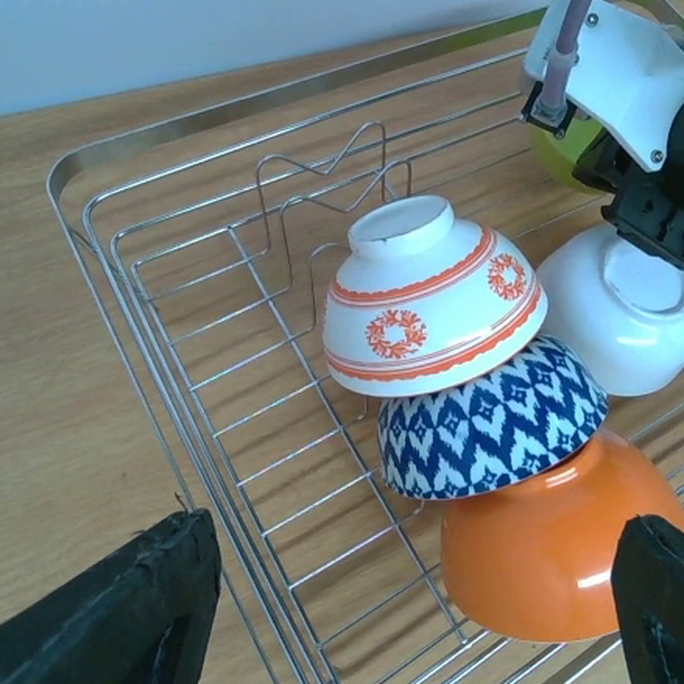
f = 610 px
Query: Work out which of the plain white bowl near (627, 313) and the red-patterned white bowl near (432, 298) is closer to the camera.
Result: the red-patterned white bowl
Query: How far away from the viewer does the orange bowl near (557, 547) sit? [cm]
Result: around 23.9cm
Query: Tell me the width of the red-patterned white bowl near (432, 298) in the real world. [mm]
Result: around 100mm
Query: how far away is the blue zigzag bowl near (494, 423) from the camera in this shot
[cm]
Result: around 25.3cm
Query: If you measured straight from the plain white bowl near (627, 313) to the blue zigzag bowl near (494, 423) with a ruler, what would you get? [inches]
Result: around 5.2in
